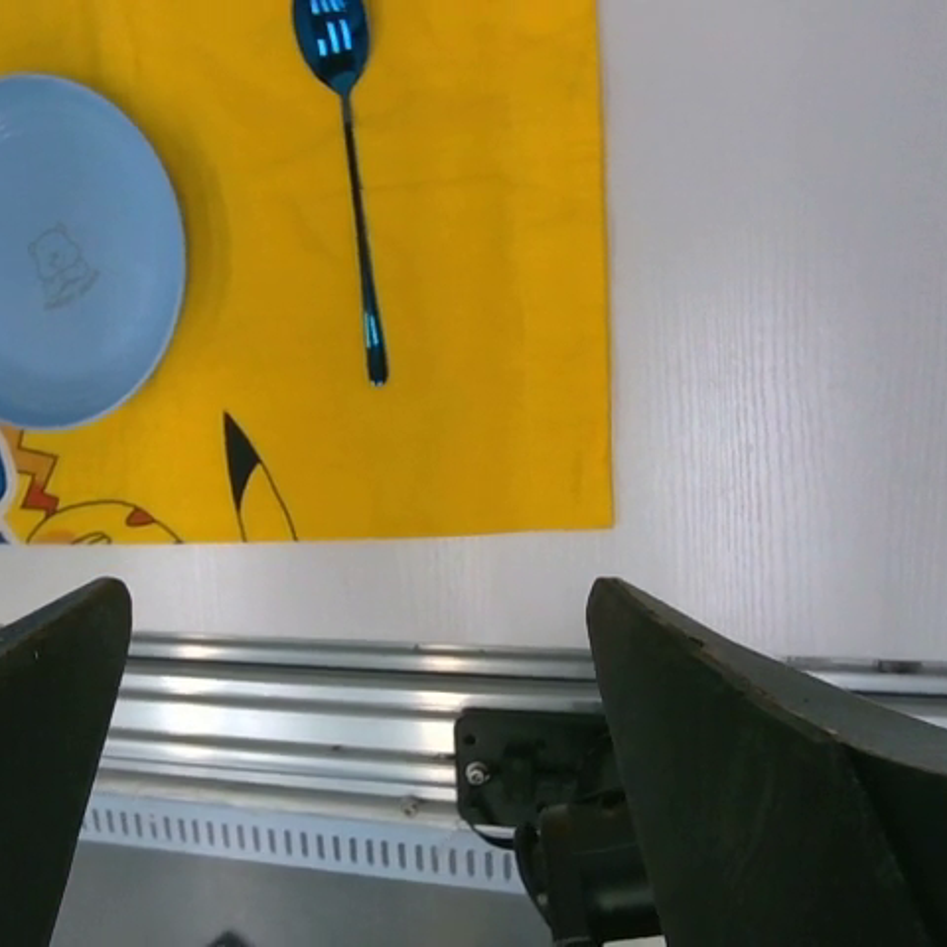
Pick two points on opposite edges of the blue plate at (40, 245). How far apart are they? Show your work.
Real span ≈ 19.8 cm
Edges: (37, 75), (37, 427)
Span in the image = 427 - 75 = 352 px
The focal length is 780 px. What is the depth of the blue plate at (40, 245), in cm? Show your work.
Distance from the camera = focal length · real span / span in the image = 780 · 19.8 / 352 = 43.9 cm
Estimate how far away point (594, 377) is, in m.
0.401
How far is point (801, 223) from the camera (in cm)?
36.6
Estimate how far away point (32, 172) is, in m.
0.456
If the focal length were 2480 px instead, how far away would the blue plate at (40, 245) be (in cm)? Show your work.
Distance from the camera = focal length · real span / span in the image = 2480 · 19.8 / 352 = 139.5 cm
